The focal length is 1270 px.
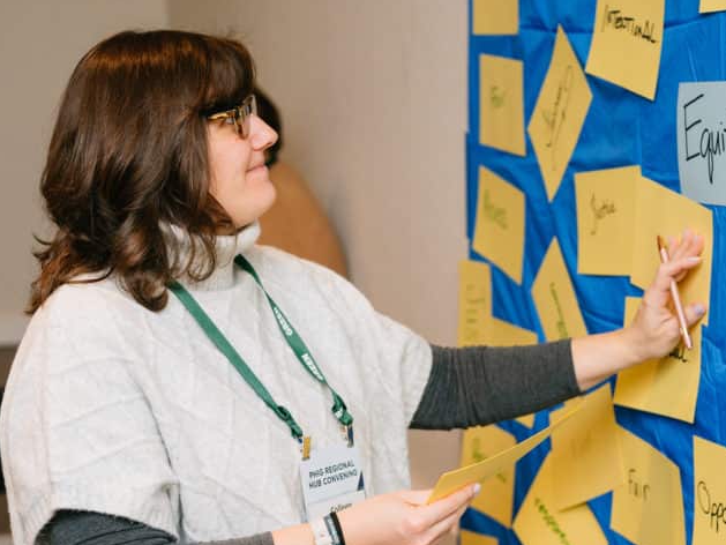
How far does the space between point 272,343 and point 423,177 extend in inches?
29.5

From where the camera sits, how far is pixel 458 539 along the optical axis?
80.4 inches

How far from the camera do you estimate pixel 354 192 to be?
252 centimetres

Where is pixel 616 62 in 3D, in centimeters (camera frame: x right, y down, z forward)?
(30, -25, 147)

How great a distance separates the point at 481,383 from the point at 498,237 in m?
0.30

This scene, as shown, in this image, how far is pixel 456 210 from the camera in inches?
79.3

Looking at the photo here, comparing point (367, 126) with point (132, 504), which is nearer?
point (132, 504)

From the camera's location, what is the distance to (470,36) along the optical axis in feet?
6.13

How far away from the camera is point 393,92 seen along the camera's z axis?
7.41ft

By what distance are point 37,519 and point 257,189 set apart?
42 centimetres

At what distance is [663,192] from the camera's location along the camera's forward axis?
4.59 ft

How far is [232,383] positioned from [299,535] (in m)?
0.20

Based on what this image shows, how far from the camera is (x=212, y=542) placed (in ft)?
4.22

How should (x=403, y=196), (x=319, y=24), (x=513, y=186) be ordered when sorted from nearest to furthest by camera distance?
(x=513, y=186) < (x=403, y=196) < (x=319, y=24)

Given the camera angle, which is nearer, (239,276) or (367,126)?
(239,276)

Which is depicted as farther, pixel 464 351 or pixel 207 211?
pixel 464 351

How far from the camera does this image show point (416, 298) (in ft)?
7.26

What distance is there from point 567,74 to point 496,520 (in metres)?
0.69

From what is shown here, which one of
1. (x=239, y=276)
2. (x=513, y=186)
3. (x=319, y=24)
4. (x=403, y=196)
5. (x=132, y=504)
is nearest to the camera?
(x=132, y=504)

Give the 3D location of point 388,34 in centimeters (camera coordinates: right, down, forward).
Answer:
(5, -42, 225)

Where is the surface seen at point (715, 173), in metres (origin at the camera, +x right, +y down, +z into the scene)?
(0.37, -0.10, 1.30)

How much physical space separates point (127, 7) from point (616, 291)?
2.98 m

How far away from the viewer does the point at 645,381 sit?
1.47 meters
